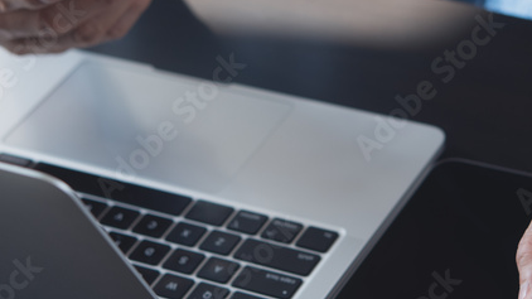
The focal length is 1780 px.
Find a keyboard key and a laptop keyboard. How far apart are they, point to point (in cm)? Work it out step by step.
Keyboard key: pixel (119, 191), depth ~ 86.3 cm
Laptop keyboard: pixel (190, 250), depth ~ 82.8 cm
Gap across the image ~ 4.5 cm
Depth gap = 86.3 - 82.8 = 3.5 cm
Straight-line distance = sqrt(gap across the image**2 + depth gap**2) = sqrt(4.5**2 + 3.5**2) = 5.7 cm
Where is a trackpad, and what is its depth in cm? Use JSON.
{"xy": [150, 124], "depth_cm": 91.2}
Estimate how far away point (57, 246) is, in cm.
71.3
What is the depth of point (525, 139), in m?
0.896
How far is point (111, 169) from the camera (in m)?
0.881
